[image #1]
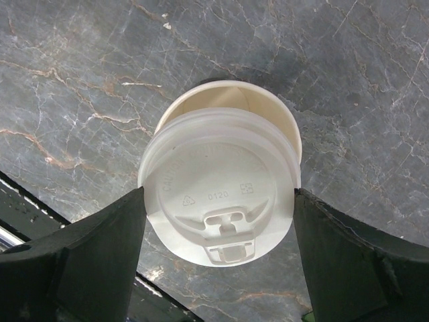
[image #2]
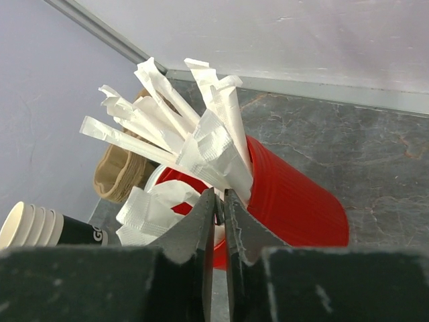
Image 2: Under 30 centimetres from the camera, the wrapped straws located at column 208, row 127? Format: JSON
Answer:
{"result": true}
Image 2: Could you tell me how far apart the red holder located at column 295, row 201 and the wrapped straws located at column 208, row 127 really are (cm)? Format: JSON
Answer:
{"result_cm": 10.7}
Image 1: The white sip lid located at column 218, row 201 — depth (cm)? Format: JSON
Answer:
{"result_cm": 14.9}
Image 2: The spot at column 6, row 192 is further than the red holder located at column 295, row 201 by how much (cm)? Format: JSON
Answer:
{"result_cm": 42.0}
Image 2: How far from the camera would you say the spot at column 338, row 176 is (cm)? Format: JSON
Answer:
{"result_cm": 29.8}
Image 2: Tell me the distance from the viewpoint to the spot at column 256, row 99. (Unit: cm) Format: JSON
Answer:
{"result_cm": 42.9}
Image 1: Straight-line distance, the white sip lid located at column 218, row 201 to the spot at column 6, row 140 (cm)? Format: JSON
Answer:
{"result_cm": 22.9}
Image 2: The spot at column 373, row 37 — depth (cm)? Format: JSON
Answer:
{"result_cm": 25.1}
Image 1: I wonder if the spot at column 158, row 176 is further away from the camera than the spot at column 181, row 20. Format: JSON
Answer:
{"result": false}
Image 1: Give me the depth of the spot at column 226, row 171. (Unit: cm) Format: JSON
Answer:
{"result_cm": 14.0}
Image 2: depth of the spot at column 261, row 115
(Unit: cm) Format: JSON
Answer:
{"result_cm": 40.9}
